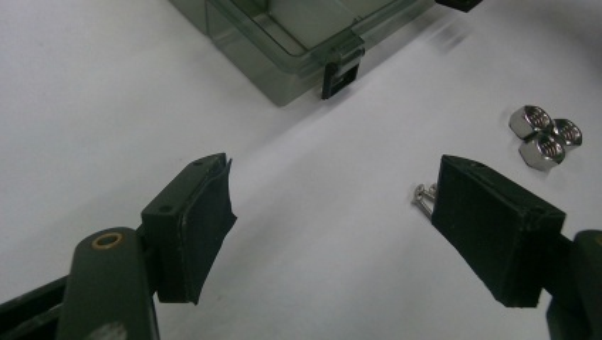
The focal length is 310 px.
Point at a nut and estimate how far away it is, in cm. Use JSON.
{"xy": [543, 150], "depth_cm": 18.8}
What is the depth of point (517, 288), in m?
0.07
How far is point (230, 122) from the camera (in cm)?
16.4
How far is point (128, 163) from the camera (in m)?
0.14
